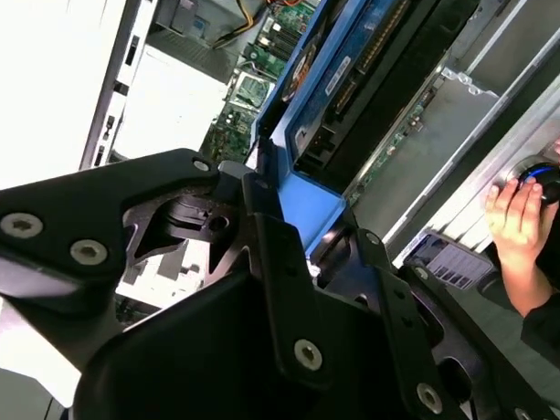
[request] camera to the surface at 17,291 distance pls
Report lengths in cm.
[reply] 6.1 cm.
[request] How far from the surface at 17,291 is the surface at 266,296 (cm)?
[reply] Just about 4.4 cm.
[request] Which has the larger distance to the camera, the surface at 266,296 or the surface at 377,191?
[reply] Probably the surface at 377,191.
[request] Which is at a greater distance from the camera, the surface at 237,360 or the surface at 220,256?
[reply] Probably the surface at 220,256.
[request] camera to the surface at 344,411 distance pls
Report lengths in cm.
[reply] The surface at 344,411 sits about 6.6 cm away.
